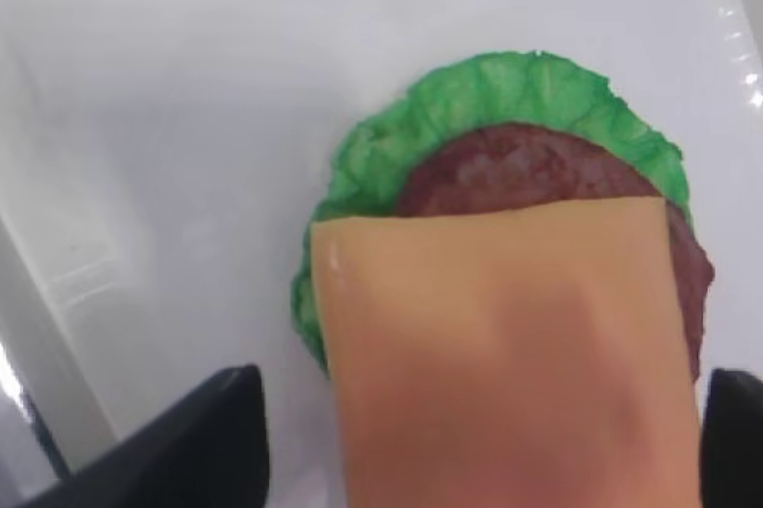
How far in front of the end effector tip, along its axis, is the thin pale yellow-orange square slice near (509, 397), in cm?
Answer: 2 cm.
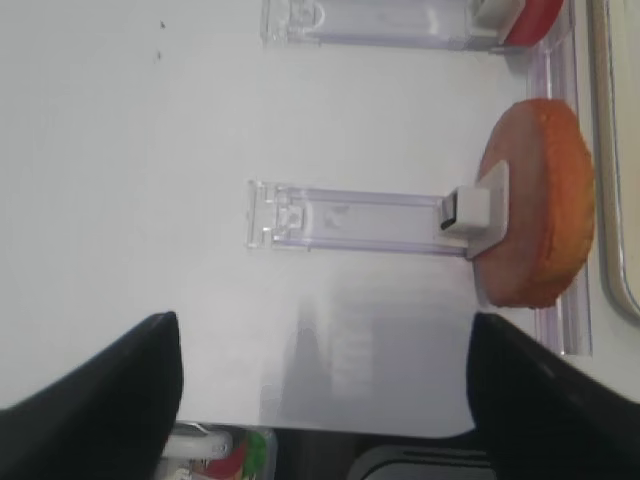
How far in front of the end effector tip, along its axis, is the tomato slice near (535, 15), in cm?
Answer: 18 cm.
